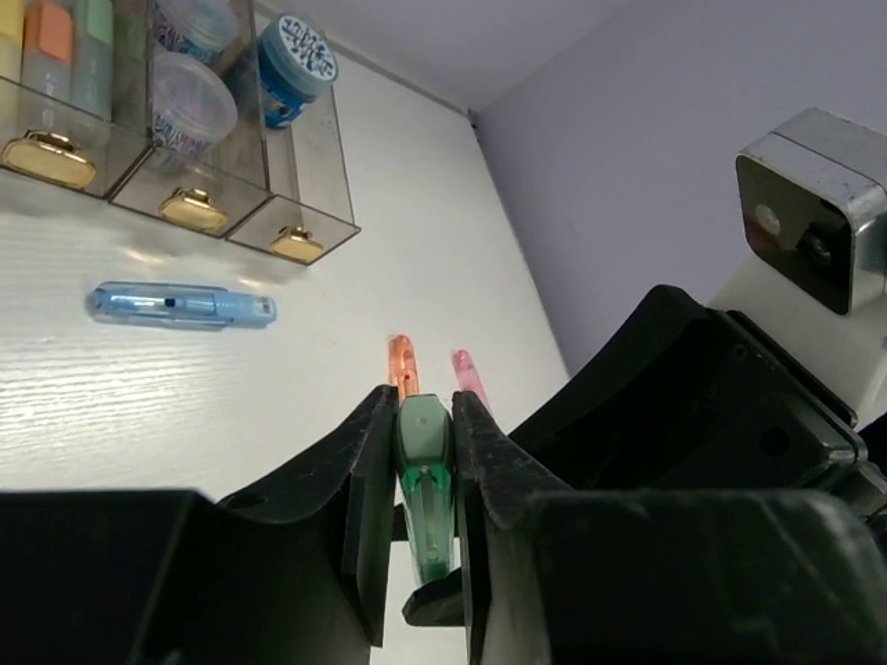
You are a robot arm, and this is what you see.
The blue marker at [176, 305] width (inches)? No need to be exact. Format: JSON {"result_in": 1}
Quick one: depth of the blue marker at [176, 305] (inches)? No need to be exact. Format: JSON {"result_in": 13}
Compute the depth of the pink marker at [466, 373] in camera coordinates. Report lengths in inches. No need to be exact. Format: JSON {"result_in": 22}
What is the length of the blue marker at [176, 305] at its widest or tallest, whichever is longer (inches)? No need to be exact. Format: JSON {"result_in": 5}
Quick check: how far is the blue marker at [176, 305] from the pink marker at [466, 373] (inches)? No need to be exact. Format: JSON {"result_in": 12}
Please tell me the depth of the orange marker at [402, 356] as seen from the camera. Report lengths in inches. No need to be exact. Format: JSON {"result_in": 19}
